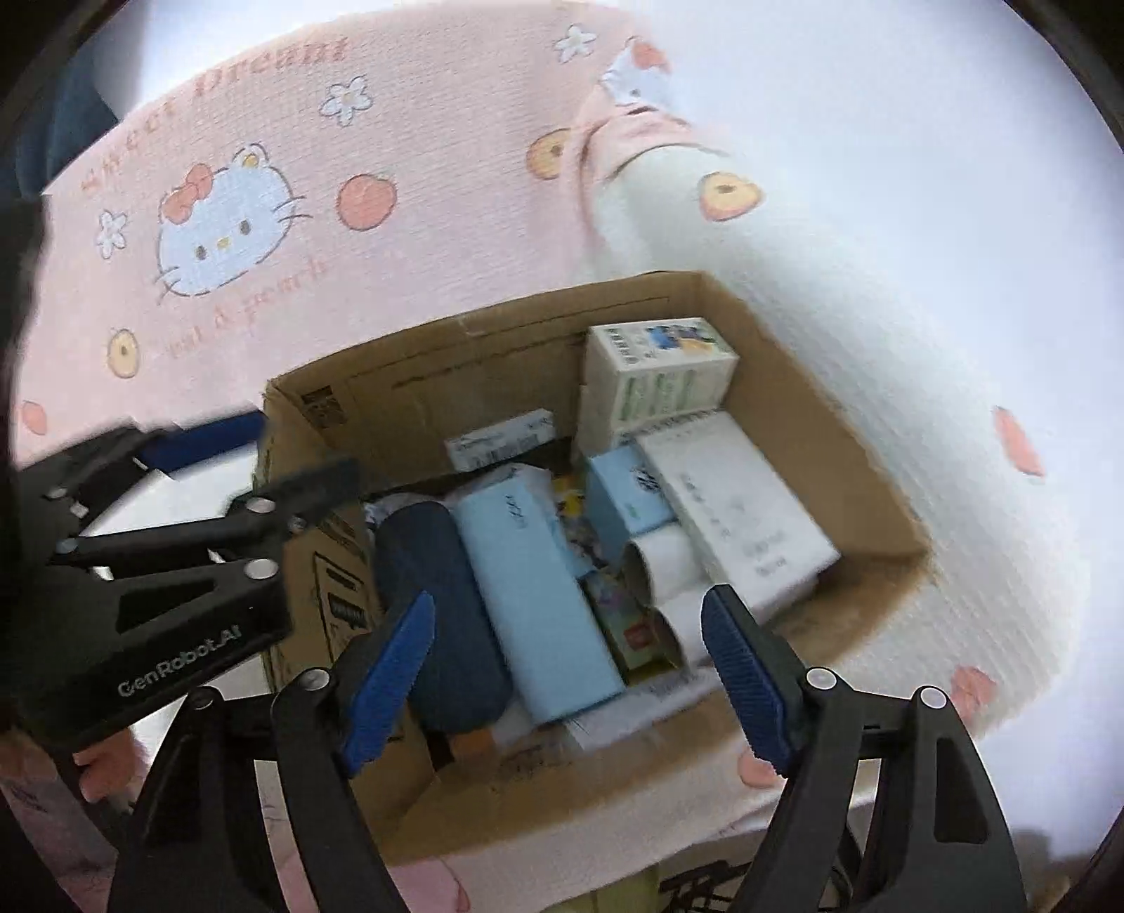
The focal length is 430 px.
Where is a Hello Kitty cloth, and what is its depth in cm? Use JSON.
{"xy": [225, 225], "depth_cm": 26.5}
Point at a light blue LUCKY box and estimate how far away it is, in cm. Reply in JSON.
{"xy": [534, 598], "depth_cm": 21.3}
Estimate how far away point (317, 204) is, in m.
0.30
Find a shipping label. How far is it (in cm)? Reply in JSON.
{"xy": [499, 439], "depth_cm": 28.3}
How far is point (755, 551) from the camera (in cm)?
18.2
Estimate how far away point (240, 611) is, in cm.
6.7
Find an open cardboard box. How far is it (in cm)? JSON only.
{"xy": [872, 492], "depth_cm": 15.1}
